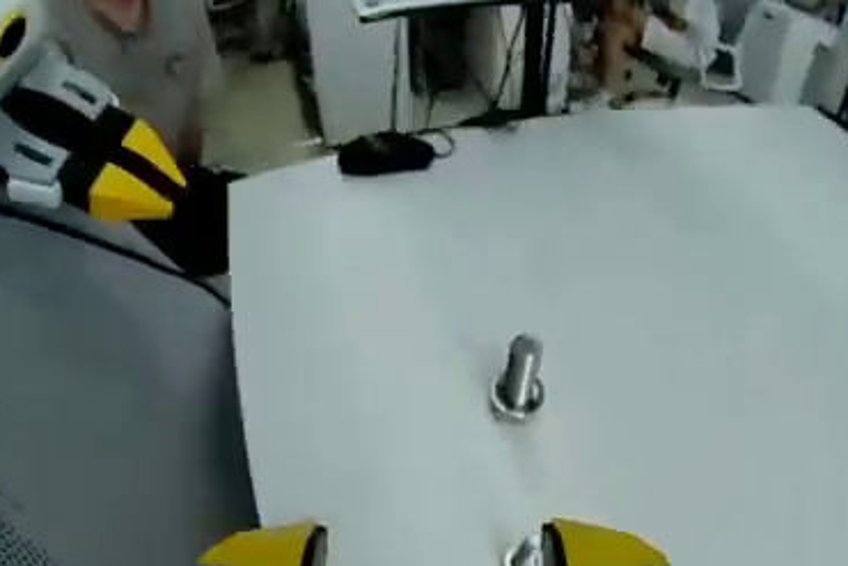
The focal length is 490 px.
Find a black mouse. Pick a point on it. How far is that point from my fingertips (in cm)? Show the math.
Where the fingertips would meet: pixel (445, 508), depth ≈ 12.8 cm
Black mouse: pixel (383, 154), depth ≈ 54.1 cm
Forward = object depth - fingertip depth = 54.1 - 12.8 = 41.3 cm
Right of the fingertips ≈ -3.6 cm
Down from the fingertips ≈ -23.6 cm
Straight-line distance = √(forward² + right² + down²) = √(41.3² + (-3.6)² + (-23.6)²) = 47.7 cm
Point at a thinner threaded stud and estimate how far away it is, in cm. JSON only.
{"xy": [523, 557], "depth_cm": 24.7}
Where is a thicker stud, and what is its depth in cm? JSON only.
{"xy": [519, 379], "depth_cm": 29.4}
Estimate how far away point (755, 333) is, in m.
0.351
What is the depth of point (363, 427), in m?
0.328
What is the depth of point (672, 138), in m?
0.598
